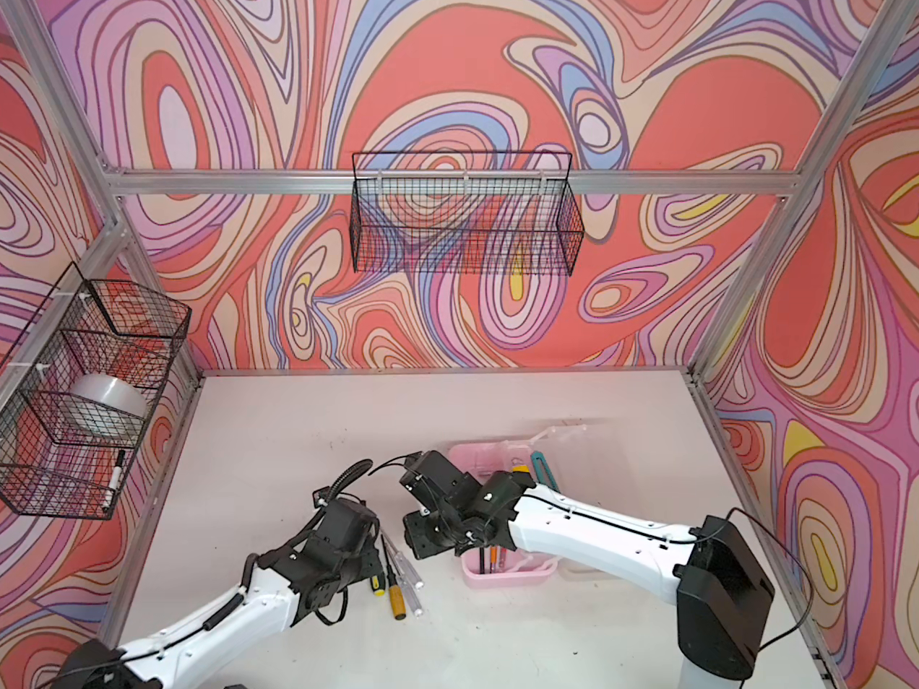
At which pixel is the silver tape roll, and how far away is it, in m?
(108, 397), 0.745 m
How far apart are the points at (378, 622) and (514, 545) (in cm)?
37.9
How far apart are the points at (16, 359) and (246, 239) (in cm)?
45.7
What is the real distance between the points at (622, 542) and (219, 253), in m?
0.921
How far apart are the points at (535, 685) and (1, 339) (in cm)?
90.6
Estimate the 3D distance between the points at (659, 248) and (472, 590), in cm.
76.0
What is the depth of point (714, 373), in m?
1.242
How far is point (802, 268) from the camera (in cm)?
95.7
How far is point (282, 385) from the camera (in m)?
1.274
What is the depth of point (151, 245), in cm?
101.9
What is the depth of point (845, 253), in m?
0.843
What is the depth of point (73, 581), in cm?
85.0
